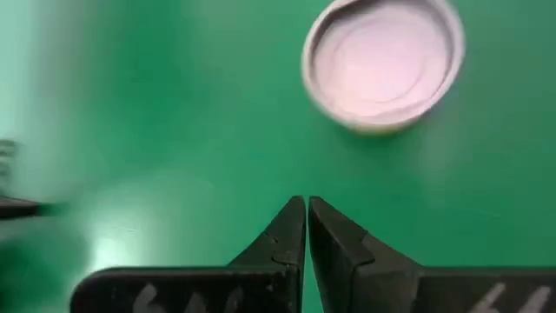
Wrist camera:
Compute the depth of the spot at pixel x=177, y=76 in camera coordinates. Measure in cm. It's 19.4 cm away.
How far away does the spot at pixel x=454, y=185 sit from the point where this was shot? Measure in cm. That's 13.5 cm.
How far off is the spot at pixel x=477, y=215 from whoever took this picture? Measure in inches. The spot at pixel x=477, y=215 sits about 5.2 in away.
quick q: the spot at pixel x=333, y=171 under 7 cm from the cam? no
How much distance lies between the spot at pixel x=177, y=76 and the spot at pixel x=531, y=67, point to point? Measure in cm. 19.8 cm or so.
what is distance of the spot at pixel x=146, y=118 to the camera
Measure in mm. Around 201 mm.
